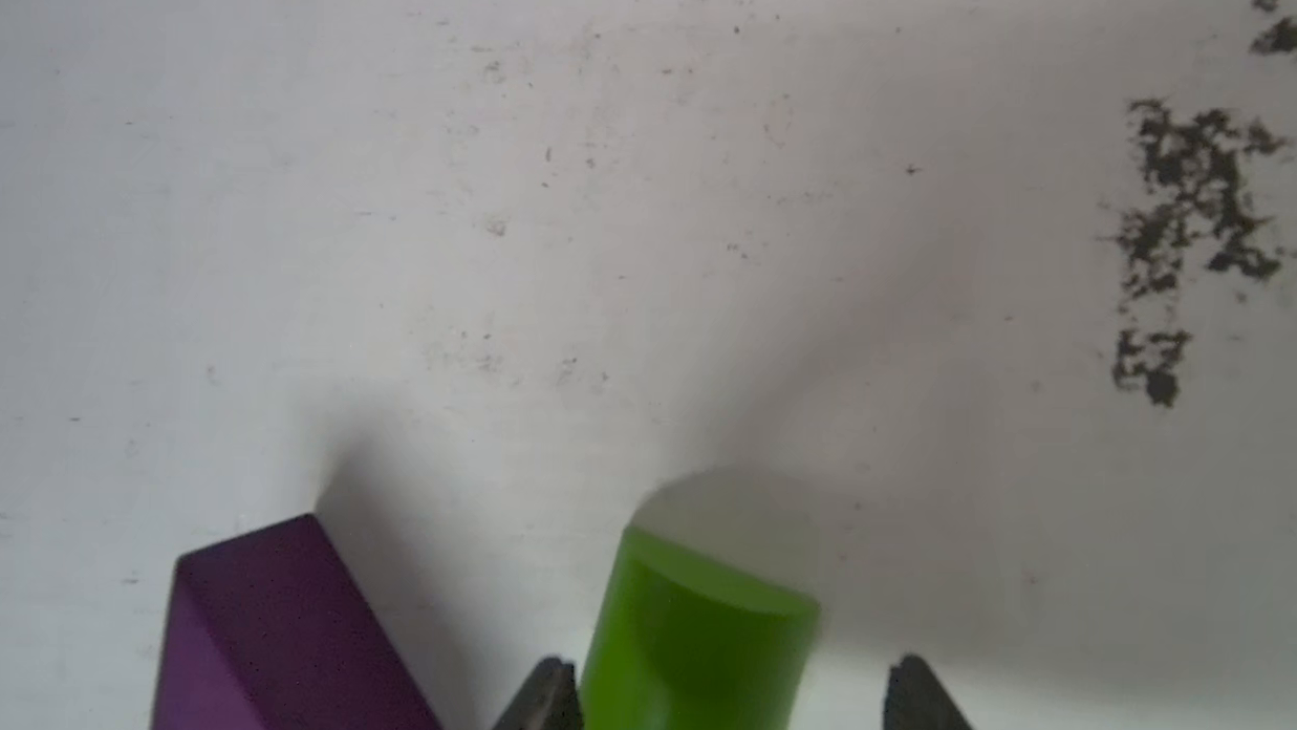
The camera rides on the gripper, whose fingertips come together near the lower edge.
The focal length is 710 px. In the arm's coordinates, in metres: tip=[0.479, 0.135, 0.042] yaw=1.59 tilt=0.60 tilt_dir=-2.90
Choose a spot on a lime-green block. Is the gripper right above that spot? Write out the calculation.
Lime-green block: at (693, 718)
Going straight down, the gripper lands at: (746, 662)
Offset right in the picture ≈ -0.007 m
Offset up in the picture ≈ -0.008 m
Picture right, in the arm's axes = (cos(yaw), sin(yaw)) = (cos(1.59), sin(1.59)) = (-0.019, 1.000)
Picture up, in the arm's axes = (-sin(yaw), cos(yaw)) = (-1.000, -0.019)
Move = offset right · picture right + offset up · picture up = -0.007 · (-0.019, 1.000) + (-0.008) · (-1.000, -0.019) = (0.008, -0.007) m
New position = tip + move = (0.479, 0.135) + (0.008, -0.007) = (0.487, 0.128) m
Distance to move = √(0.008² + (-0.007)²) = 0.011 m
Lined up (within 0.02 m)? 0.011 < 0.02, so yes
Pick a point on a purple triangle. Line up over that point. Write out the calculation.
Purple triangle: at (272, 684)
Going straight down, the gripper lands at: (746, 662)
Offset right in the picture ≈ -0.070 m
Offset up in the picture ≈ -0.003 m
Picture right, in the arm's axes = (cos(yaw), sin(yaw)) = (cos(1.59), sin(1.59)) = (-0.019, 1.000)
Picture up, in the arm's axes = (-sin(yaw), cos(yaw)) = (-1.000, -0.019)
Move = offset right · picture right + offset up · picture up = -0.070 · (-0.019, 1.000) + (-0.003) · (-1.000, -0.019) = (0.004, -0.070) m
New position = tip + move = (0.479, 0.135) + (0.004, -0.070) = (0.483, 0.065) m
Distance to move = √(0.004² + (-0.070)²) = 0.070 m
Lined up already (within 0.02 m)? 0.070 ≥ 0.02, so no
